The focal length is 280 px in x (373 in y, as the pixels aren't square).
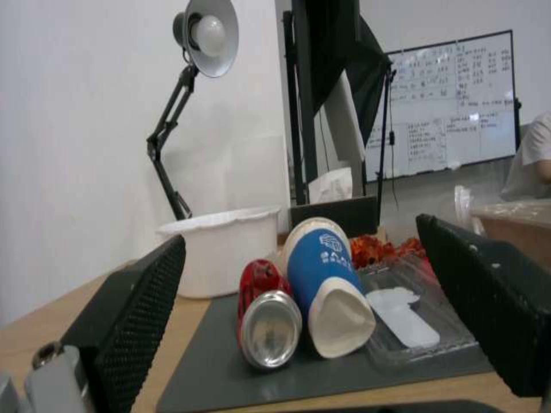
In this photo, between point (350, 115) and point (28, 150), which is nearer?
point (28, 150)

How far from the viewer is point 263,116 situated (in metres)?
0.813

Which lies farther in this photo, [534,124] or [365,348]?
[534,124]

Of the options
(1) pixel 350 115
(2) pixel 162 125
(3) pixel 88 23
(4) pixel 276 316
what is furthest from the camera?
(1) pixel 350 115

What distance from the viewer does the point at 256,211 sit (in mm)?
602

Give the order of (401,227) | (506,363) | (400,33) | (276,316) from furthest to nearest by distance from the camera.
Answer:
(400,33) > (401,227) > (276,316) > (506,363)

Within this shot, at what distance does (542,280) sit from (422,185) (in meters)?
3.181

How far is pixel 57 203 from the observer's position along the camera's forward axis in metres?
0.819

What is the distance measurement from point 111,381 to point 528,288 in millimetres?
117

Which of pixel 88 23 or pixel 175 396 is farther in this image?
pixel 88 23

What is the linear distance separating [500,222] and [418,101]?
8.495 ft

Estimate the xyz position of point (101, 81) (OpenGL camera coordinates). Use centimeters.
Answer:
(-49.5, 28.1, -80.0)

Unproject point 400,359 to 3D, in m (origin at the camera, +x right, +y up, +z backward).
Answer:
(0.102, -0.089, -0.222)

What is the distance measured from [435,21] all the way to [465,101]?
0.624m

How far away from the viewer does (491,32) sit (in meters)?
2.531

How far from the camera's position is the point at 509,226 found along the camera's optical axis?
0.315 meters

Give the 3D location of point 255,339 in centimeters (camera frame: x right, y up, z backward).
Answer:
(-1.6, -8.3, -24.1)

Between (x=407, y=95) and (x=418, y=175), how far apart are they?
22.37 inches

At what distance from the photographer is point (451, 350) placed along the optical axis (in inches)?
8.66

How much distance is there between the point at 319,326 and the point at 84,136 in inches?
33.36

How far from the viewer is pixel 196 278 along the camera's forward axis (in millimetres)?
441

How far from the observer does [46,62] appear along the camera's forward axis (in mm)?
792

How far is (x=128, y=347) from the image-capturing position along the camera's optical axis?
0.275 ft
